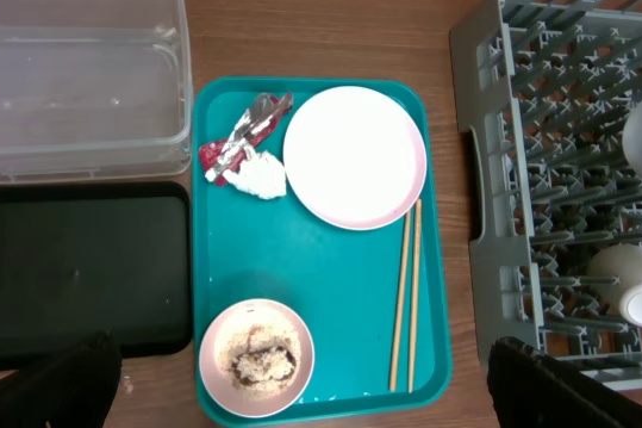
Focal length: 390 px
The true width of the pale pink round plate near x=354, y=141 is 184 millimetres.
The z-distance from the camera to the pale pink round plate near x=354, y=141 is 505 millimetres.
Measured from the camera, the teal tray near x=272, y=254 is 471 millimetres away.
